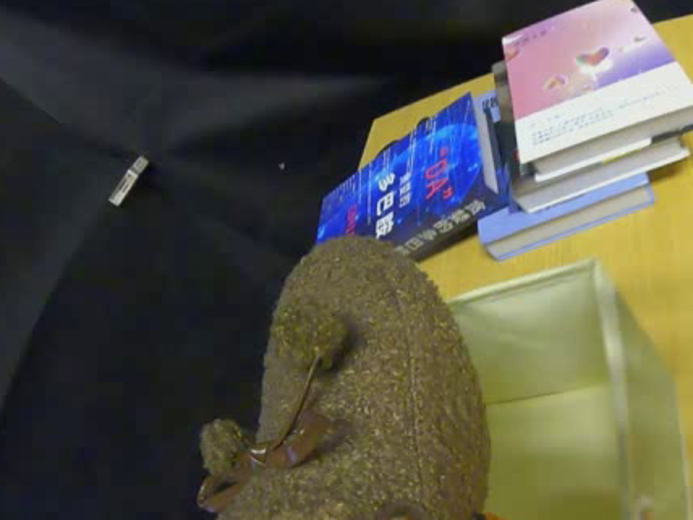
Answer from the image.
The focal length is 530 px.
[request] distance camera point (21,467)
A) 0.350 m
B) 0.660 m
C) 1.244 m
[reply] B
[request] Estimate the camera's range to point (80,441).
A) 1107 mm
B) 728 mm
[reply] B
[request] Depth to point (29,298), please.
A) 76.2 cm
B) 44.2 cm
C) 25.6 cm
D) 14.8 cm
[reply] A
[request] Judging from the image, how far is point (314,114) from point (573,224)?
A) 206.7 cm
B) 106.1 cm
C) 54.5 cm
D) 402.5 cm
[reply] C
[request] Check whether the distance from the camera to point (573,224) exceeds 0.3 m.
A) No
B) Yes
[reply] B
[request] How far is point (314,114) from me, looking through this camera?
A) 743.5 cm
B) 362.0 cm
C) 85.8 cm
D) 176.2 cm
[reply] C
